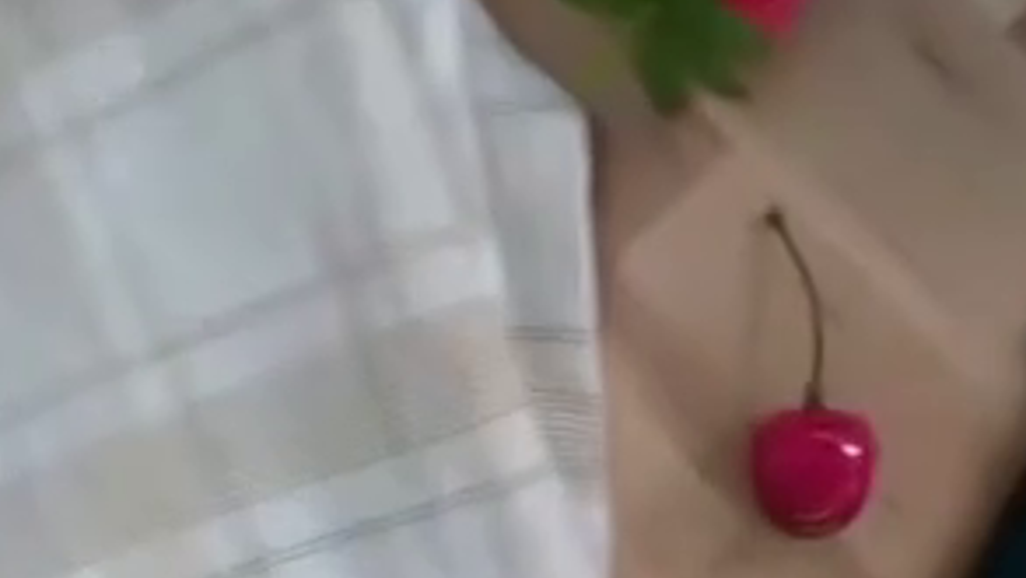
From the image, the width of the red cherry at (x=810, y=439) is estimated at 0.019 m.
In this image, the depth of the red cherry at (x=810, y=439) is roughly 0.182 m.
